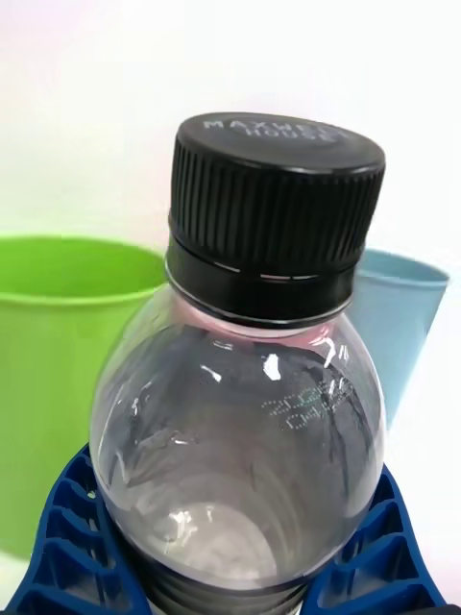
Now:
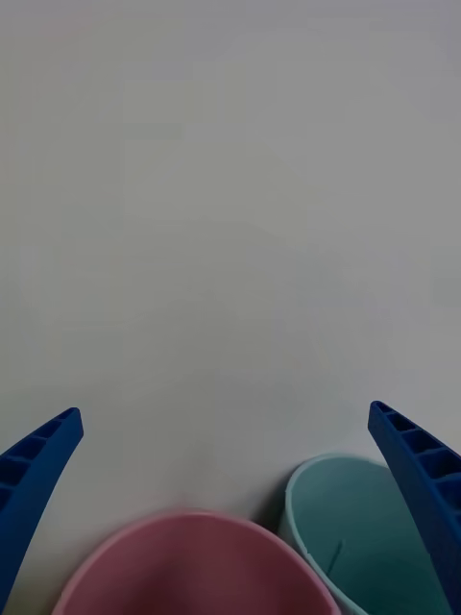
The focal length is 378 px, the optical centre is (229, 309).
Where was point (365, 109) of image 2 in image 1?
out of view
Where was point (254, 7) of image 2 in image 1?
out of view
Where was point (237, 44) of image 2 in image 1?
out of view
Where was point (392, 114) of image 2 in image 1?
out of view
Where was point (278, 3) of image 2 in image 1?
out of view
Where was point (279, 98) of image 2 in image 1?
out of view
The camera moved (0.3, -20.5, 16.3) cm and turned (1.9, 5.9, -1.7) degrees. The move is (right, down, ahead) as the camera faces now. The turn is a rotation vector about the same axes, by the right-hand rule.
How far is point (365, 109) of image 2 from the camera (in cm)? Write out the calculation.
Same point in image 1: out of view, so can't triangulate
Estimated depth ≈ 26.8 cm
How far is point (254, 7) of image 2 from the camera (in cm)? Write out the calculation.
Same point in image 1: out of view, so can't triangulate
Estimated depth ≈ 22.0 cm
